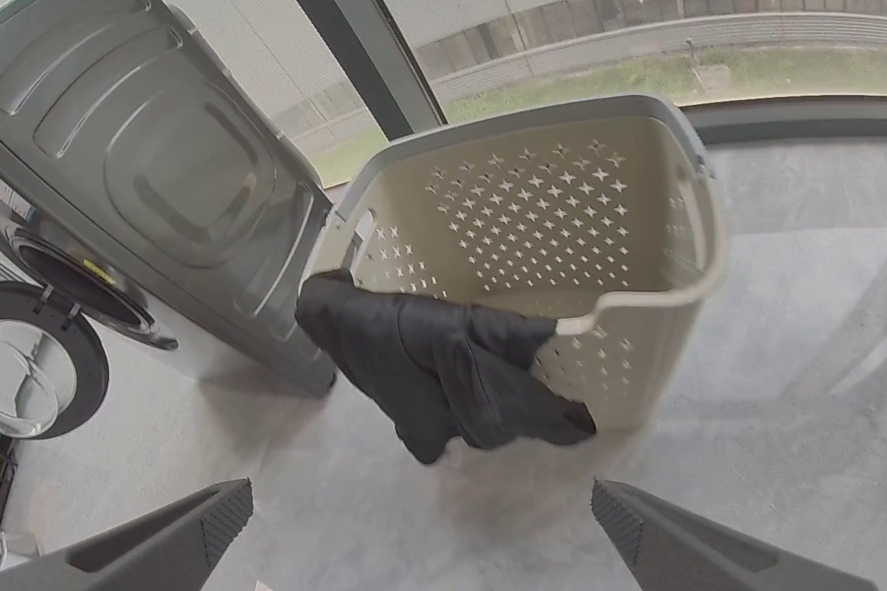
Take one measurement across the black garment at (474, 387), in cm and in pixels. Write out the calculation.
True size ≈ 25.7 cm
Edges: (328, 353), (589, 415)
Size in the image = √((589 − 328)² + (415 − 353)²) = 268 px
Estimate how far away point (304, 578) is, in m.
0.546
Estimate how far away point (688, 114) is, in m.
0.642
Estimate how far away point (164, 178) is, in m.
0.460
